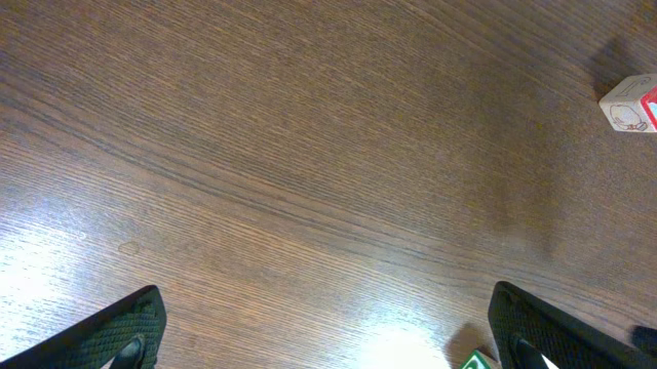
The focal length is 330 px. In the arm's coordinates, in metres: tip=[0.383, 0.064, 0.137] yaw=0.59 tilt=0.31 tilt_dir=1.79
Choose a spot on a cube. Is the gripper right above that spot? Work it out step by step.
Cube: at (628, 104)
Going straight down, the gripper lands at: (304, 197)
Error right in the picture ≈ 0.225 m
Error up in the picture ≈ 0.068 m
Picture right, in the arm's axes = (cos(yaw), sin(yaw)) = (cos(0.59), sin(0.59)) = (0.831, 0.556)
Picture up, in the arm's axes = (-sin(yaw), cos(yaw)) = (-0.556, 0.831)
Move = error right × picture right + error up × picture up = 0.225 × (0.831, 0.556) + 0.068 × (-0.556, 0.831) = (0.149, 0.182) m
Target = tip + move = (0.383, 0.064) + (0.149, 0.182) = (0.532, 0.246) m
Distance to move = √(0.149² + 0.182²) = 0.235 m
Lined up (within 0.02 m)? 0.235 ≥ 0.02, so no
